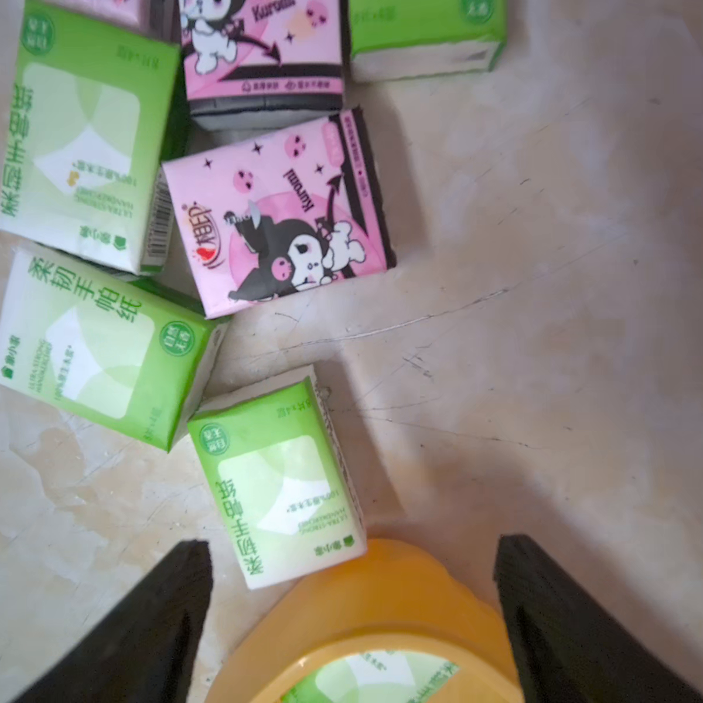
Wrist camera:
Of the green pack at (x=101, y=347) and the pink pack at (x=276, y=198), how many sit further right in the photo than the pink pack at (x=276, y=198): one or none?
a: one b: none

b

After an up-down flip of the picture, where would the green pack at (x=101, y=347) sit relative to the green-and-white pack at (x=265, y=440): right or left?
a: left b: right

a

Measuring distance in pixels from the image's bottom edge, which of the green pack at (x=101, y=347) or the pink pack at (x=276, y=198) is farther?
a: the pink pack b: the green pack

a

